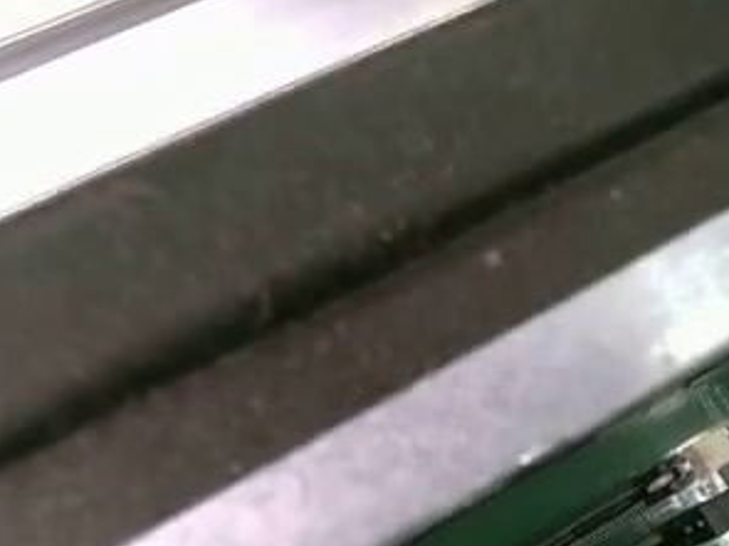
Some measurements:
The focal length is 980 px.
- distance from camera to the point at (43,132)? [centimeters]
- Maybe 23.7 centimeters.
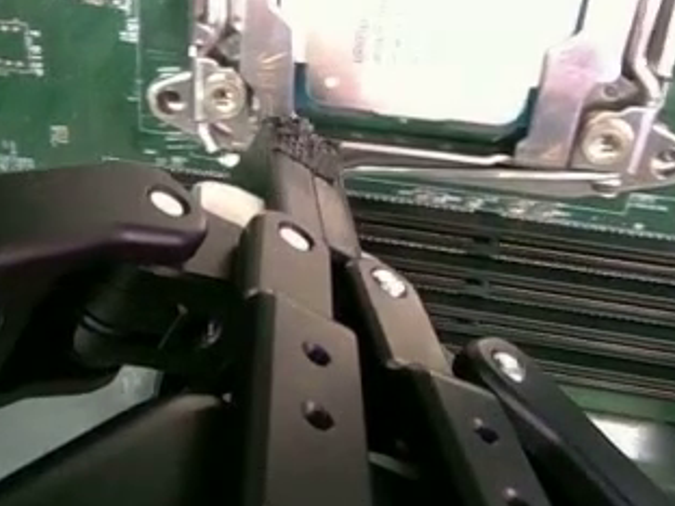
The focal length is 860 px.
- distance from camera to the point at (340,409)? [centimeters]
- Maybe 8.7 centimeters.
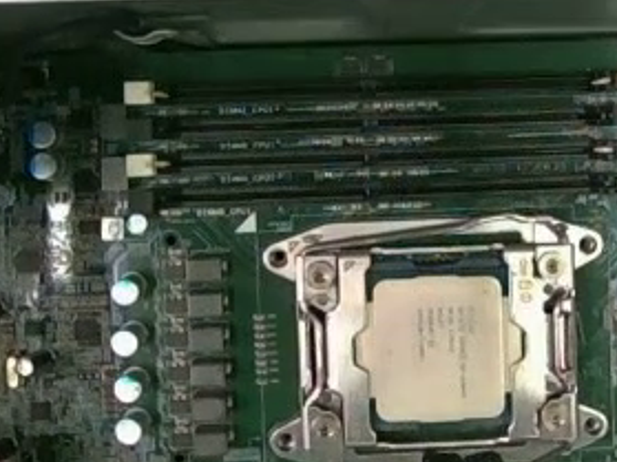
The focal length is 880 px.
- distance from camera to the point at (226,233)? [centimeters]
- Maybe 26.9 centimeters.
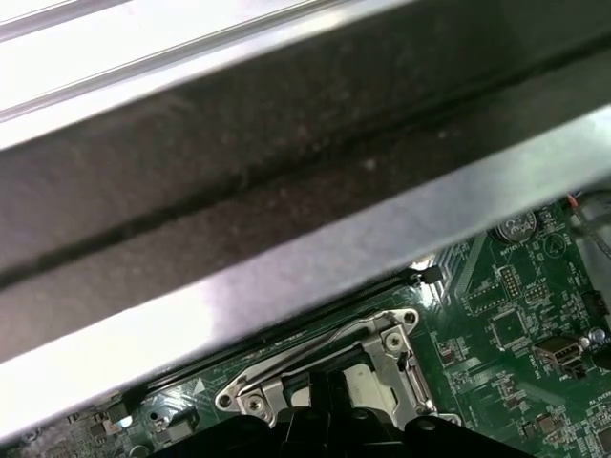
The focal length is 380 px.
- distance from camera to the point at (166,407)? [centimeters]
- Maybe 17.0 centimeters.
